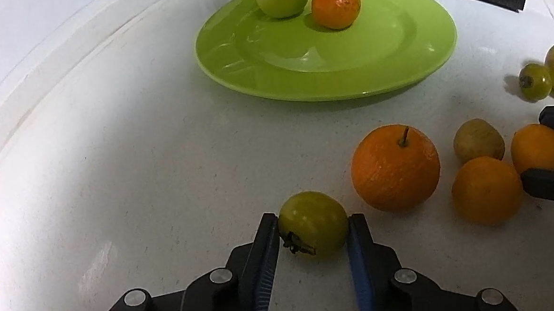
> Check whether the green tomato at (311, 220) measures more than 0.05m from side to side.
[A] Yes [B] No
[B] No
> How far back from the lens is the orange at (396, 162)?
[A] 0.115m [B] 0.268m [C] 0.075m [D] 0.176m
[A] 0.115m
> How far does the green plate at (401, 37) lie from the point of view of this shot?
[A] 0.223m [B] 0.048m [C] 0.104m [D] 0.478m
[A] 0.223m
